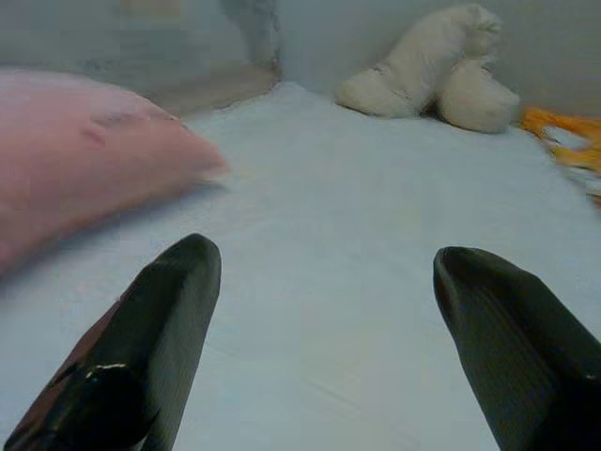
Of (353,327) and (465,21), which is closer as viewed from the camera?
(353,327)

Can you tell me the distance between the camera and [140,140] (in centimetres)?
39.4

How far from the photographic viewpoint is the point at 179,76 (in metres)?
0.828

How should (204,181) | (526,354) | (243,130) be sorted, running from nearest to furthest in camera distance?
1. (526,354)
2. (204,181)
3. (243,130)

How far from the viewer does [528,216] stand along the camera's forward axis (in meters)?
0.570

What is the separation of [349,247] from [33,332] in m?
0.307

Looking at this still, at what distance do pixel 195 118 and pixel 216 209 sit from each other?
0.405 m

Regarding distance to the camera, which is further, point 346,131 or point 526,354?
point 346,131

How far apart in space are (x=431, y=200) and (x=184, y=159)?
36.4 cm

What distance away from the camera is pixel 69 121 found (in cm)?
35.3

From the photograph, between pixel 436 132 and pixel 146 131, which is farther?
pixel 436 132

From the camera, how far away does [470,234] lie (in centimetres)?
50.4

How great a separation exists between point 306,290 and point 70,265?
0.733 ft

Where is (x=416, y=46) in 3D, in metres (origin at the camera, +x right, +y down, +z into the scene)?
(0.306, -0.464, 0.992)

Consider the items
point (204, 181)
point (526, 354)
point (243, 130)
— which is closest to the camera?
point (526, 354)

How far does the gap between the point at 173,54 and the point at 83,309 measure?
0.655 metres

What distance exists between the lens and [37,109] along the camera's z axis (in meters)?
0.347

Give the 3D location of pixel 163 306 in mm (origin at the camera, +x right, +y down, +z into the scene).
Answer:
(-24, 14, 67)

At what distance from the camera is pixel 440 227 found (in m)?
0.511

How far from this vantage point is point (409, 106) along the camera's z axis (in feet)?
3.362

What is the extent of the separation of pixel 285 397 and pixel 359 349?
0.077 metres

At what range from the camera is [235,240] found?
42.9cm

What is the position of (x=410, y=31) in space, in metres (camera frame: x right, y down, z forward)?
(0.304, -0.524, 1.034)
